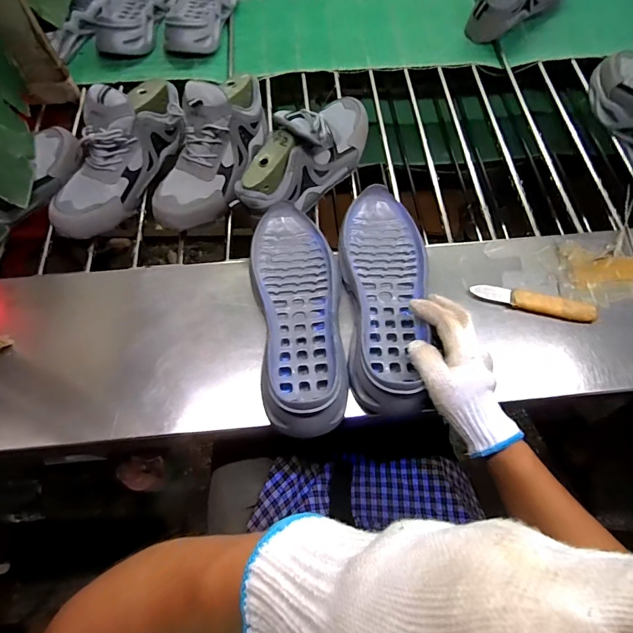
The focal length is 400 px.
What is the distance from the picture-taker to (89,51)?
2.659ft

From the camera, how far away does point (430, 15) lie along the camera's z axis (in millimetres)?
883

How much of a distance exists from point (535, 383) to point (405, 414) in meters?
0.185

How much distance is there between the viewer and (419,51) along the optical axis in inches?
32.59

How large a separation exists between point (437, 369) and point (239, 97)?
0.518m

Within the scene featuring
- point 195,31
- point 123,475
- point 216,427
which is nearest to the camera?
point 216,427

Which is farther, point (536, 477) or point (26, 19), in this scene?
point (26, 19)

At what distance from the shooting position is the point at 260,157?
1.809 ft

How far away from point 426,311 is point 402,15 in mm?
776

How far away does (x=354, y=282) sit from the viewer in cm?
51.8

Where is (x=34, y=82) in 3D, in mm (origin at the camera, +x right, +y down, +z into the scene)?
(-496, -411, 704)

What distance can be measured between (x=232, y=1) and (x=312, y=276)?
71.5 centimetres

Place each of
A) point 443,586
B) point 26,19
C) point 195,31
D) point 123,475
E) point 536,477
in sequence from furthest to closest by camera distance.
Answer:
point 123,475, point 195,31, point 26,19, point 536,477, point 443,586

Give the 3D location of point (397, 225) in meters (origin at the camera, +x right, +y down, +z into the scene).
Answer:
(0.116, -0.130, 0.573)

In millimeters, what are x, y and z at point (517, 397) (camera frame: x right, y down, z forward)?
(252, 103, 504)

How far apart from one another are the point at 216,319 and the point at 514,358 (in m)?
0.396

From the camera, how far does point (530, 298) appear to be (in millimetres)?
532

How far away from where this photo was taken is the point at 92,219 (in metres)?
0.589

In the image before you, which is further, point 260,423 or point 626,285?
point 626,285

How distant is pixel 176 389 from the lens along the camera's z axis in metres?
0.491

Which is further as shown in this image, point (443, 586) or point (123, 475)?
point (123, 475)

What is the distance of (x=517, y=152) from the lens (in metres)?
0.990

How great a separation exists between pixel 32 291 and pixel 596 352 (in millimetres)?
790
